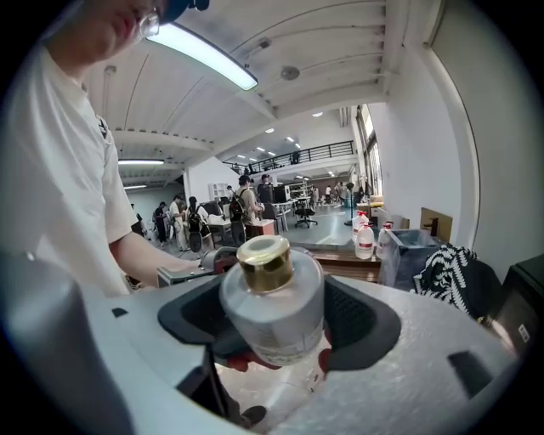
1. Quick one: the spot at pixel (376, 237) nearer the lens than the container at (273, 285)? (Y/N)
N
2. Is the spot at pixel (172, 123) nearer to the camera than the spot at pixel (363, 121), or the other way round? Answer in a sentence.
Comparing the spot at pixel (363, 121) and the spot at pixel (172, 123), the smaller distance from the camera belongs to the spot at pixel (172, 123).
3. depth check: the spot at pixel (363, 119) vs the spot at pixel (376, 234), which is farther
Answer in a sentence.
Seen from the camera, of the spot at pixel (363, 119) and the spot at pixel (376, 234) the further one is the spot at pixel (363, 119).
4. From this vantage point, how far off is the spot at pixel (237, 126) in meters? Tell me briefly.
The spot at pixel (237, 126) sits 2.47 meters from the camera.
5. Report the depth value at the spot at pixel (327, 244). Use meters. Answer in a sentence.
The spot at pixel (327, 244) lies at roughly 2.32 meters from the camera.
